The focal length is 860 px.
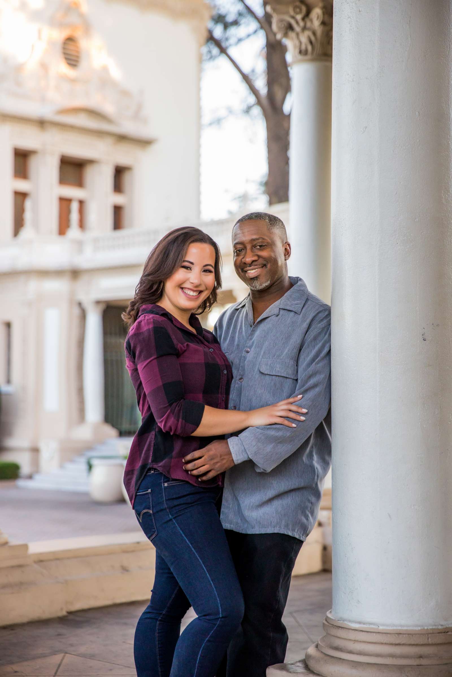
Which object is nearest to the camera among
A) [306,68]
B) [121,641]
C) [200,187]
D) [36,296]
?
[121,641]

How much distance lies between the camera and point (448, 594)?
256cm

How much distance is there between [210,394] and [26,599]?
262 cm

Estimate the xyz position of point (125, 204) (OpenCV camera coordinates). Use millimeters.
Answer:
(-2745, -3662, 23453)

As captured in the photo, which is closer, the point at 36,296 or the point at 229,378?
the point at 229,378

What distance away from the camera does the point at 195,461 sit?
104 inches

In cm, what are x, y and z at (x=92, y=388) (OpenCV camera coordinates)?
(-294, 111, 1898)

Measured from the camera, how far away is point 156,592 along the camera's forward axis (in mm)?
2805

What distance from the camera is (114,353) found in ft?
65.8

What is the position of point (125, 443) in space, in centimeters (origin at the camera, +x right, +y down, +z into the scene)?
(-168, 175, 1430)

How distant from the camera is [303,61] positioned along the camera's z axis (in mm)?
6000

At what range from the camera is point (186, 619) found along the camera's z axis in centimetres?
493

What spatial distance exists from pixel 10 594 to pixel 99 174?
1880 cm

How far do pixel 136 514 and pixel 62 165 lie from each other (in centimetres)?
2086

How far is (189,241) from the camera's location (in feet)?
9.21

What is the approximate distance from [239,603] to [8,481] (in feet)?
54.2

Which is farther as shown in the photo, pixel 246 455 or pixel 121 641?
pixel 121 641

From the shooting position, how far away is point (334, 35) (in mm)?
2826

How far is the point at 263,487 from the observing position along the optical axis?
2826 millimetres

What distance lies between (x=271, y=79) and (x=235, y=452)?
12.1 metres

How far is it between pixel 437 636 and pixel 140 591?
10.5ft

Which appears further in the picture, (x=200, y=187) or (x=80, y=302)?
(x=200, y=187)

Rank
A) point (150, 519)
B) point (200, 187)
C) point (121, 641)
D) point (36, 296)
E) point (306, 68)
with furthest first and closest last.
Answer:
point (200, 187) > point (36, 296) > point (306, 68) > point (121, 641) > point (150, 519)
